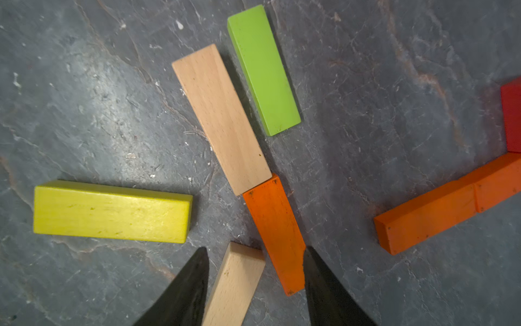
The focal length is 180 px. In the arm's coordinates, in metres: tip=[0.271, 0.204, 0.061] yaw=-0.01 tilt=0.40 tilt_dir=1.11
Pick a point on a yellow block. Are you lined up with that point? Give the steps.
Yellow block: pixel (76, 208)
Going straight down, the gripper lands at: (244, 215)
Offset right in the image ≈ -0.109 m
Offset up in the image ≈ 0.017 m
Image right, in the arm's axes = (cos(yaw), sin(yaw)) = (cos(-0.01), sin(-0.01)) = (1.000, -0.010)
Image up, in the arm's axes = (-sin(yaw), cos(yaw)) = (0.010, 1.000)
Move = offset right * image right + offset up * image up = -0.109 * (1.000, -0.010) + 0.017 * (0.010, 1.000) = (-0.109, 0.018) m
Goal = tip + move = (0.271, 0.204) + (-0.109, 0.018) = (0.162, 0.222) m
Length of the move = sqrt((-0.109)^2 + 0.018^2) = 0.110 m
Lined up (within 0.02 m)? 0.110 >= 0.02, so no
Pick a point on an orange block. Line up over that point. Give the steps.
Orange block: pixel (266, 199)
Going straight down, the gripper lands at: (244, 215)
Offset right in the image ≈ 0.015 m
Offset up in the image ≈ 0.017 m
Image right, in the arm's axes = (cos(yaw), sin(yaw)) = (cos(-0.01), sin(-0.01)) = (1.000, -0.010)
Image up, in the arm's axes = (-sin(yaw), cos(yaw)) = (0.010, 1.000)
Move = offset right * image right + offset up * image up = 0.015 * (1.000, -0.010) + 0.017 * (0.010, 1.000) = (0.015, 0.017) m
Goal = tip + move = (0.271, 0.204) + (0.015, 0.017) = (0.286, 0.221) m
Length of the move = sqrt(0.015^2 + 0.017^2) = 0.023 m
Lined up before the move (within 0.02 m)? 0.023 >= 0.02, so no
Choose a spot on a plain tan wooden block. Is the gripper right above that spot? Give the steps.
Plain tan wooden block: pixel (201, 72)
Going straight down, the gripper lands at: (244, 215)
Offset right in the image ≈ -0.030 m
Offset up in the image ≈ 0.099 m
Image right, in the arm's axes = (cos(yaw), sin(yaw)) = (cos(-0.01), sin(-0.01)) = (1.000, -0.010)
Image up, in the arm's axes = (-sin(yaw), cos(yaw)) = (0.010, 1.000)
Move = offset right * image right + offset up * image up = -0.030 * (1.000, -0.010) + 0.099 * (0.010, 1.000) = (-0.029, 0.099) m
Goal = tip + move = (0.271, 0.204) + (-0.029, 0.099) = (0.242, 0.303) m
Length of the move = sqrt((-0.029)^2 + 0.099^2) = 0.103 m
Lined up (within 0.02 m)? 0.103 >= 0.02, so no
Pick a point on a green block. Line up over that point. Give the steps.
Green block: pixel (248, 25)
Going straight down, the gripper lands at: (244, 215)
Offset right in the image ≈ 0.001 m
Offset up in the image ≈ 0.129 m
Image right, in the arm's axes = (cos(yaw), sin(yaw)) = (cos(-0.01), sin(-0.01)) = (1.000, -0.010)
Image up, in the arm's axes = (-sin(yaw), cos(yaw)) = (0.010, 1.000)
Move = offset right * image right + offset up * image up = 0.001 * (1.000, -0.010) + 0.129 * (0.010, 1.000) = (0.002, 0.129) m
Goal = tip + move = (0.271, 0.204) + (0.002, 0.129) = (0.273, 0.333) m
Length of the move = sqrt(0.002^2 + 0.129^2) = 0.129 m
Lined up before the move (within 0.02 m)? 0.129 >= 0.02, so no
